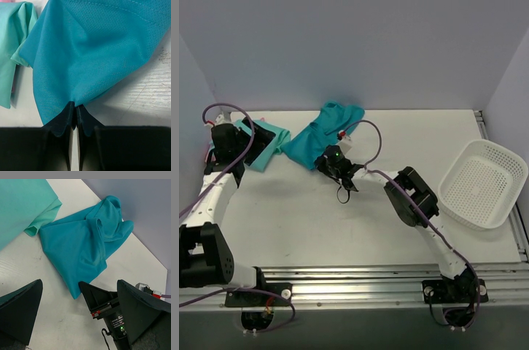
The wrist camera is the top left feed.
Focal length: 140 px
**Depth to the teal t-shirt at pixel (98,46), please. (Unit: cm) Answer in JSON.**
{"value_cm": 15.4}

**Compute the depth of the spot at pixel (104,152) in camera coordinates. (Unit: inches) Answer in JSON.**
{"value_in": 1.2}

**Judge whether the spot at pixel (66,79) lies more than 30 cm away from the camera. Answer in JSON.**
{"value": false}

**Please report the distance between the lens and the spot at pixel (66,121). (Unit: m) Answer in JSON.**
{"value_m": 0.091}

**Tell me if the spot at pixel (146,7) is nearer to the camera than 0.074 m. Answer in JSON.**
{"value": false}

